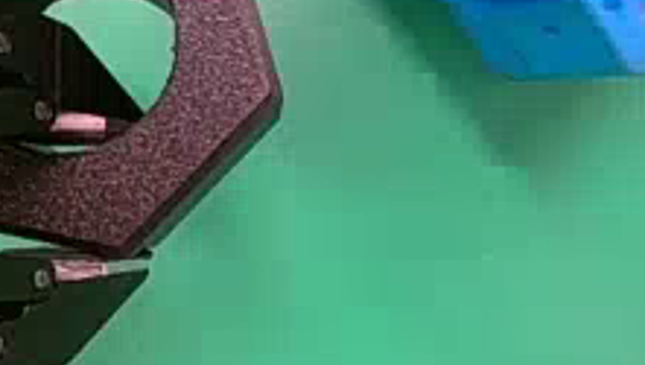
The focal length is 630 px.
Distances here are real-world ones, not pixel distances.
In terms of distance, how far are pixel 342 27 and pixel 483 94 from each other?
0.287ft

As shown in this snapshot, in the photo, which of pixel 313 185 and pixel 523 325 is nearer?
pixel 313 185

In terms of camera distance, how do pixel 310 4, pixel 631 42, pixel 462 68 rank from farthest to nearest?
1. pixel 462 68
2. pixel 310 4
3. pixel 631 42

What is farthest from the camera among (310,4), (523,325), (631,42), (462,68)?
(523,325)

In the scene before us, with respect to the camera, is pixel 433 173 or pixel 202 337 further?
pixel 433 173

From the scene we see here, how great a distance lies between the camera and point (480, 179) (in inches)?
13.75

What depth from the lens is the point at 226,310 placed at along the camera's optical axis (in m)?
0.32

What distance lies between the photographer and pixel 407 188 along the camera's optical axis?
0.34 metres

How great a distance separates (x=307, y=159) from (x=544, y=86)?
0.15 meters

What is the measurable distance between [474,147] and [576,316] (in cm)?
13.1

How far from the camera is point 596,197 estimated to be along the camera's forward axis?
0.37 meters

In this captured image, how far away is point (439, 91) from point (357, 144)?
0.178 ft

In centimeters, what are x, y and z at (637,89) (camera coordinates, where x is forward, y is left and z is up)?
(37.2, -19.6, 5.9)

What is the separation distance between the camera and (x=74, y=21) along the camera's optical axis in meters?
0.29

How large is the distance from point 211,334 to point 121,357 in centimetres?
4.2

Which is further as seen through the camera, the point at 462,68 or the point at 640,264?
the point at 640,264

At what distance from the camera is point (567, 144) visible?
36.2 centimetres

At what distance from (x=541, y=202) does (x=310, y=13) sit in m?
0.17

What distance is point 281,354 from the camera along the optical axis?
0.33 metres

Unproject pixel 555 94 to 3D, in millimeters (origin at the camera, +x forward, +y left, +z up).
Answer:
(357, -137, 52)

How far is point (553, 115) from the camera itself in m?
0.36

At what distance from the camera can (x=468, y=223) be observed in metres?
0.35

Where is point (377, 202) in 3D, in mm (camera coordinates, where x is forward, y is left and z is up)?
(334, -30, -11)
